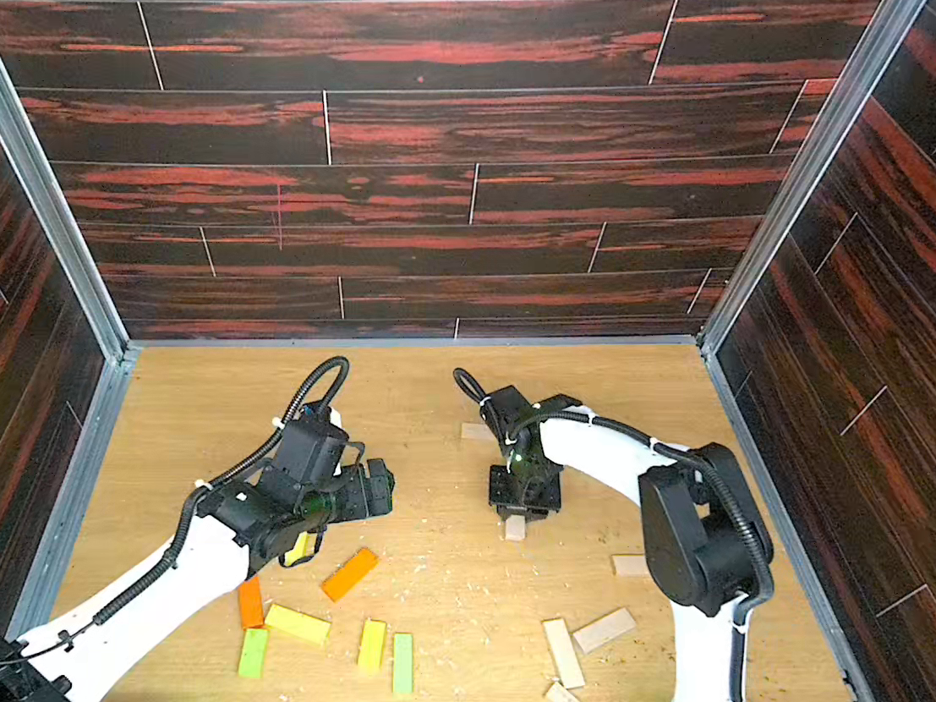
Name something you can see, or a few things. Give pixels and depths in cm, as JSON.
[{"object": "yellow block lying", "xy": [292, 622], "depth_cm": 87.4}, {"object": "orange block", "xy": [348, 571], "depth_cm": 92.6}, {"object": "yellow block small", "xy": [372, 642], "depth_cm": 84.8}, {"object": "natural wood block angled", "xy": [599, 629], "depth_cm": 86.3}, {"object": "dark orange block", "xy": [251, 599], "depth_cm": 89.2}, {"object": "natural wood block", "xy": [560, 694], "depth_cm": 80.5}]
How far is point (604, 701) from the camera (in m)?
0.814
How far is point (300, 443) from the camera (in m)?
0.608
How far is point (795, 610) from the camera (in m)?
0.898
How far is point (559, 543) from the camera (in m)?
0.948
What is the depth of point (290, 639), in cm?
86.8
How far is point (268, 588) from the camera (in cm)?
91.7
